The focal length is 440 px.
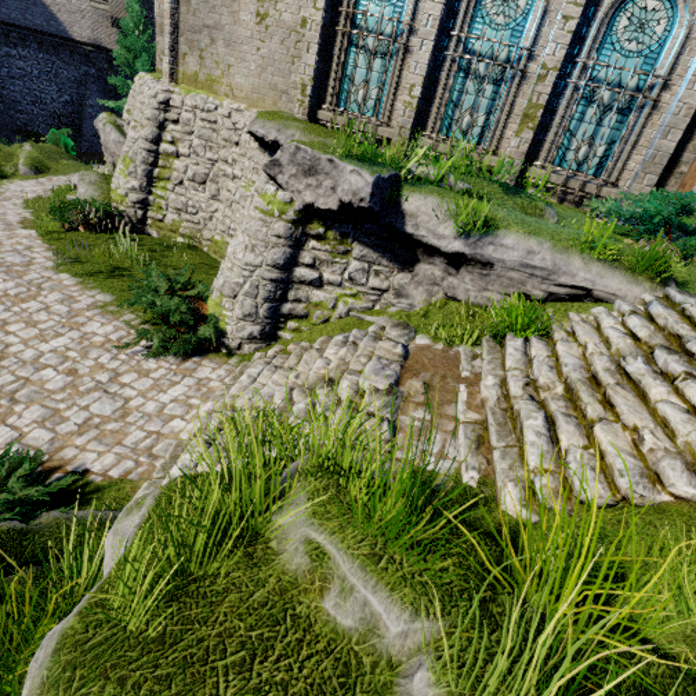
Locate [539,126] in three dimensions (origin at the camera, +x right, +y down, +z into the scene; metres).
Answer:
(4.76, -5.51, 11.22)

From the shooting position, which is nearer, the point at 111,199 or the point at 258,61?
the point at 258,61

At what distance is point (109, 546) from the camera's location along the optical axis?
292 centimetres

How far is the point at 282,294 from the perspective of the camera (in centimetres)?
929

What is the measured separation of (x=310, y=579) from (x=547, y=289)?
7.14 meters

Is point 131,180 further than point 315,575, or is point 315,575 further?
point 131,180

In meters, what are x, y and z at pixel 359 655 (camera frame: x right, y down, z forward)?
(0.05, 1.44, 2.03)

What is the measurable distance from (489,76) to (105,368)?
10928 mm

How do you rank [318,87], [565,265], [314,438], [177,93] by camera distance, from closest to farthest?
[314,438] < [565,265] < [318,87] < [177,93]

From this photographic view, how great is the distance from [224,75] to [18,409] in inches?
445

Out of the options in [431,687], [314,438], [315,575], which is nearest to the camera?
[431,687]

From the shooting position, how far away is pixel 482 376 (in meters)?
6.67

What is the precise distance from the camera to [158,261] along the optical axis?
500 inches

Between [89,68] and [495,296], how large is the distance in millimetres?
37459

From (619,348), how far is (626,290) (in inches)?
67.8

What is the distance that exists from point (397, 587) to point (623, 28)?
1288 cm

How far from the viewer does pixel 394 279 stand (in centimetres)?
927

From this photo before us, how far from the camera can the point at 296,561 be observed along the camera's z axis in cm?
233

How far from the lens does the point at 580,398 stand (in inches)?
214

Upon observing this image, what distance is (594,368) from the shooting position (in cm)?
592

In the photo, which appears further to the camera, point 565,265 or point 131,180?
point 131,180

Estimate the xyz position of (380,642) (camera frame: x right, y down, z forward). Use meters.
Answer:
(0.15, 1.38, 2.03)

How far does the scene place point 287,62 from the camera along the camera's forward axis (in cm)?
1271
